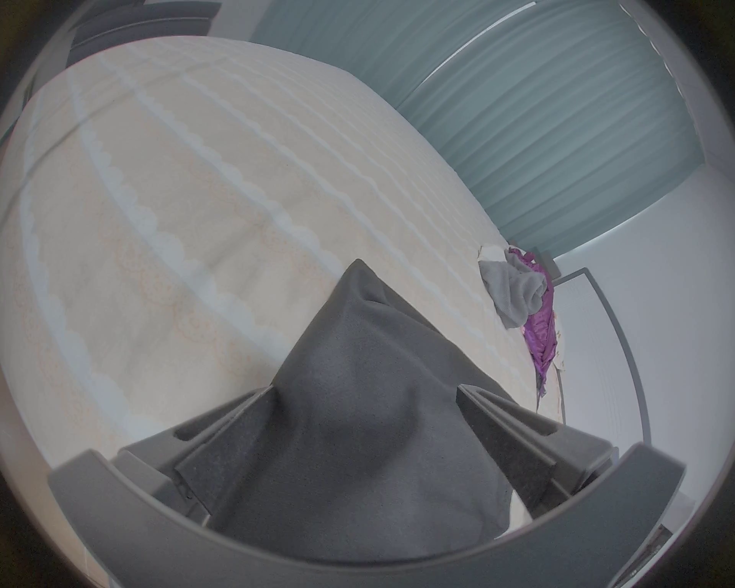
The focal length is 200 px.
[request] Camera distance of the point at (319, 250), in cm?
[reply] approx. 15.0 cm
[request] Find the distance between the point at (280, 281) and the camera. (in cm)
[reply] approx. 12.0 cm
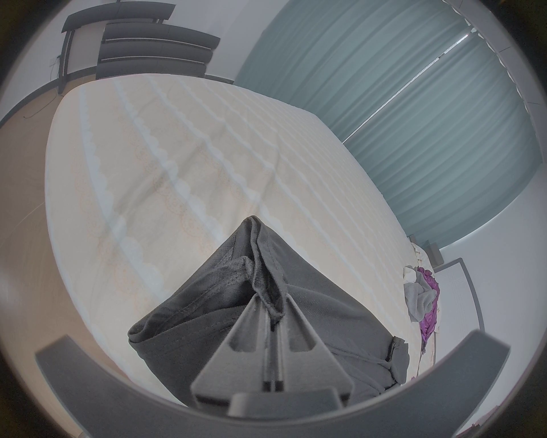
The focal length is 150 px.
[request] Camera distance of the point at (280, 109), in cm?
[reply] approx. 53.7 cm
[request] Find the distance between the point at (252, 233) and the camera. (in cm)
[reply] approx. 14.9 cm
